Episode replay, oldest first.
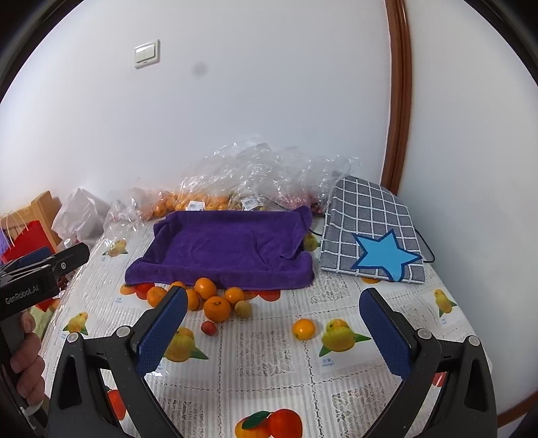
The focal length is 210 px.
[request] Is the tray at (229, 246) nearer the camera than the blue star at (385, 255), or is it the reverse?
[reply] The blue star
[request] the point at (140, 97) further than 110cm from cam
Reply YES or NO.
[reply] NO
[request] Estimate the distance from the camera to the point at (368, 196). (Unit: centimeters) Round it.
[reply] 52cm
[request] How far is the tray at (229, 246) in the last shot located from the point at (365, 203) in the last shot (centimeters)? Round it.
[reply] 36cm
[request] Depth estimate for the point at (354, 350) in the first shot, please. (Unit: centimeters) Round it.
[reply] 25cm
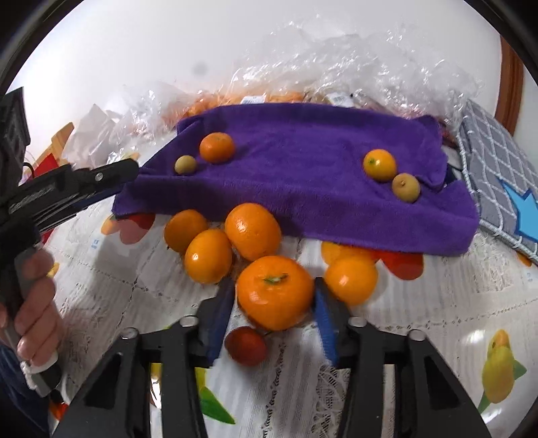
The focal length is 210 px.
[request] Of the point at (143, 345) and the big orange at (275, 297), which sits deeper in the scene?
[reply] The big orange at (275, 297)
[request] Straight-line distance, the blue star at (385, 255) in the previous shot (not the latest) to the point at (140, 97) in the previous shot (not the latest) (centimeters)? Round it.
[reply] 82cm
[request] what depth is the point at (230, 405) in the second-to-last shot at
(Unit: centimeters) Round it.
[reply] 19cm
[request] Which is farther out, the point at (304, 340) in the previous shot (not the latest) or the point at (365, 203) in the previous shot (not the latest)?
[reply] The point at (365, 203) in the previous shot (not the latest)
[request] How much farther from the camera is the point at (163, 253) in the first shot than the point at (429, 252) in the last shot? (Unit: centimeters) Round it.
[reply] 30cm
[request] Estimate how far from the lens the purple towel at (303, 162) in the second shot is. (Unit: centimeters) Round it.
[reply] 21cm
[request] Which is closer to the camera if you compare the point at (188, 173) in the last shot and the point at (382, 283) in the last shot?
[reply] The point at (382, 283) in the last shot
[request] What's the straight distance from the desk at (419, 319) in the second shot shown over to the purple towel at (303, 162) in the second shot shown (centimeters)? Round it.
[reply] 19cm
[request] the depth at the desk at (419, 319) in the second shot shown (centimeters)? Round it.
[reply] 10cm
